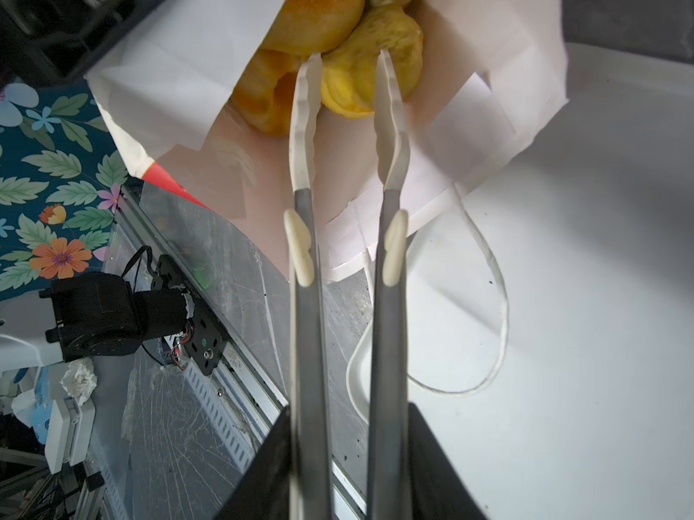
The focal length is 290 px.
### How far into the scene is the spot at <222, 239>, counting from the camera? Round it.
approximately 41 centimeters

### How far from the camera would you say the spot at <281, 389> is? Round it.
approximately 35 centimeters

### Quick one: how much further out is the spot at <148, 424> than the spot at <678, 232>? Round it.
approximately 35 centimeters

